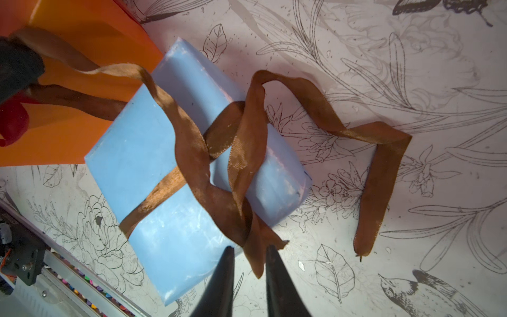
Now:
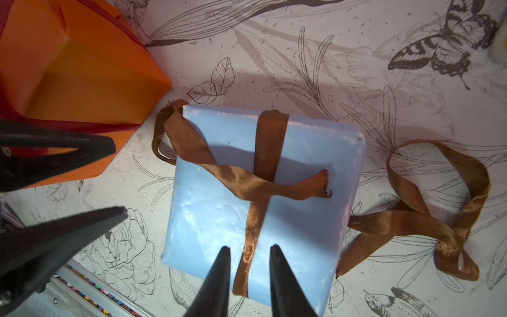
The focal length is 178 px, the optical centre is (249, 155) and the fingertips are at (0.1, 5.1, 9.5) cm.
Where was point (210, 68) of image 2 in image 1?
[203, 37]
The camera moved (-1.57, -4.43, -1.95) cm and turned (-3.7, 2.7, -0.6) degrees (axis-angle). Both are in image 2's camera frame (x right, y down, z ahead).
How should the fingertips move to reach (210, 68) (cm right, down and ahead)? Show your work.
In image 1: (203, 37)
Lens distortion: small
Corrected for the turn = (203, 37) rotated by (3.7, -2.7, 0.6) degrees = (193, 17)
Disparity in y = 17 - 68 = -51 px
Pixels from centre = 17 - 155 = -138 px
Depth = (focal length * move down - pixels from centre * move ahead) / disparity = (178 * (-4.43) - (-138) * (-1.95)) / (-51) = (-788.54 - 269.1) / (-51) = -1057.64 / (-51) = 20.7 cm
Right of the camera ≈ -4.5 cm
Down from the camera ≈ -9.4 cm
Offset = (right, down, depth) - fingertips = (-4.5, -9.4, 20.7) - (0.1, 5.1, 9.5) = (-4.6, -14.5, 11.2) cm
If I closed now, would that point be between the fingertips? no
